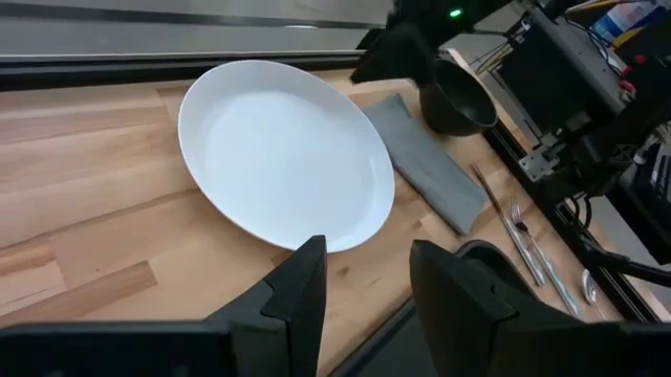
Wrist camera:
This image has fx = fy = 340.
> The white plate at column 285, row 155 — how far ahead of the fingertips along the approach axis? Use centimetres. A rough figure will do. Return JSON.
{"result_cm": 30}
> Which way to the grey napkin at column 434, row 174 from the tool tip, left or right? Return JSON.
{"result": "right"}
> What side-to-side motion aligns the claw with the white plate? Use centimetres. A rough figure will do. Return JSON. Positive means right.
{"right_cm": -7}
